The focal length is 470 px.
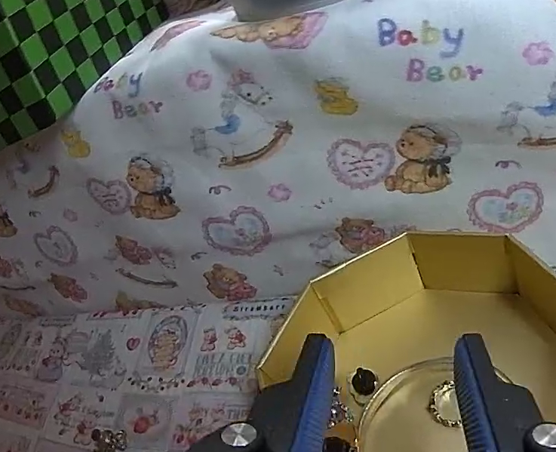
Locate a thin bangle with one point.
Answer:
(388,444)

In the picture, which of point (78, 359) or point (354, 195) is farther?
point (78, 359)

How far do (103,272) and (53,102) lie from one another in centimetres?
13.0

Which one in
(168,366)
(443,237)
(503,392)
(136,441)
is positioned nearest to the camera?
(503,392)

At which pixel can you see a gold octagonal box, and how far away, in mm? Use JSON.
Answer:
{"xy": [546, 324], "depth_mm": 172}

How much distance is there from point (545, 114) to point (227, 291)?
0.193 m

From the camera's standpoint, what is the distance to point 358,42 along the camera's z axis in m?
0.156

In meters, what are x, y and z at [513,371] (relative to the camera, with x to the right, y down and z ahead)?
(0.094, 0.061, 0.165)

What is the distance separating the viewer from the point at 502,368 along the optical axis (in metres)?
0.169

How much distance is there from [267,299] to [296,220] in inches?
2.43

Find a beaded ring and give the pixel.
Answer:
[442, 403]

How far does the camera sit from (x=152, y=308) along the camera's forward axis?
11.76 inches

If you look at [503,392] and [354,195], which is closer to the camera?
[503,392]

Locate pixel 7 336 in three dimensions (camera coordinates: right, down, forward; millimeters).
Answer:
(-235, 89, 335)

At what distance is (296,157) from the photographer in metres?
0.202

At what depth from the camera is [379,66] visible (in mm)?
159

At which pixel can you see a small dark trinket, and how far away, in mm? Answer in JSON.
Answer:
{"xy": [112, 441], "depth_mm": 224}

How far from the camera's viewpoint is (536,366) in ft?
0.527

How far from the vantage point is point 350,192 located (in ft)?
0.679

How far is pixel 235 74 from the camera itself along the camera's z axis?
0.588 feet

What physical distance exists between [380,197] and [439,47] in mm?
77
